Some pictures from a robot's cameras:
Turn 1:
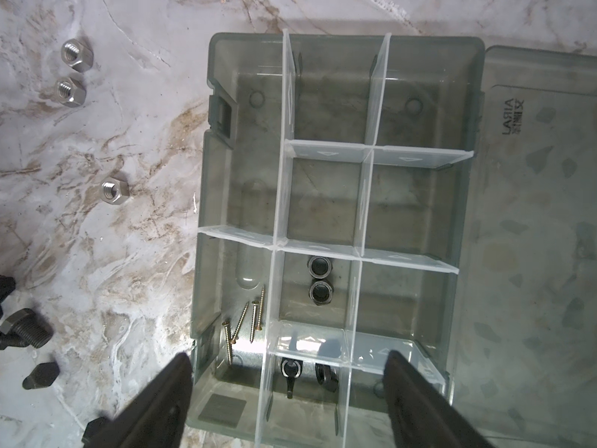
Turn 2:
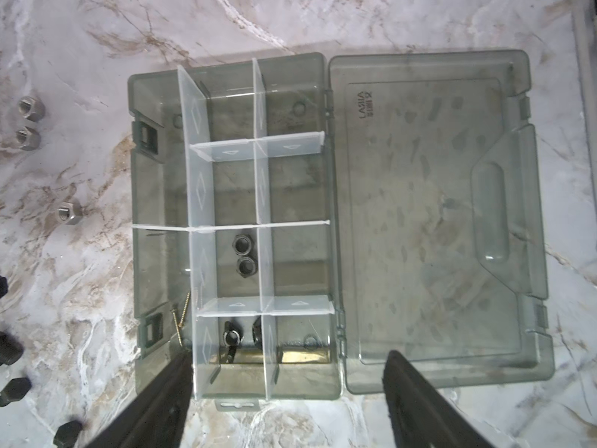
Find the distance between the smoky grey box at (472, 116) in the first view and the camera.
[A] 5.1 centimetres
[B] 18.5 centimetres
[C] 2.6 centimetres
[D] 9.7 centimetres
B
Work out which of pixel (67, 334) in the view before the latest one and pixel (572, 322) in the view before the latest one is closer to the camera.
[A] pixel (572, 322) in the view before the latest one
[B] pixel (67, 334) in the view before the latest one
A
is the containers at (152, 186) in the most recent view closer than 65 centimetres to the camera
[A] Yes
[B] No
A
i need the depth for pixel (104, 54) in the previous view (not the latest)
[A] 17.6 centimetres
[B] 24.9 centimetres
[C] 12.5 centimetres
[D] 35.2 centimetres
B
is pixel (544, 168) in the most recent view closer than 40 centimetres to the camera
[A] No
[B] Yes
B
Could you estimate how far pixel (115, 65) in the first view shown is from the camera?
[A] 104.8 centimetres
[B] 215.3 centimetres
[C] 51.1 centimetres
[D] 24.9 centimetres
D
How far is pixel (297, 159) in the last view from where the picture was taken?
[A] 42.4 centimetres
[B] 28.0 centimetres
B
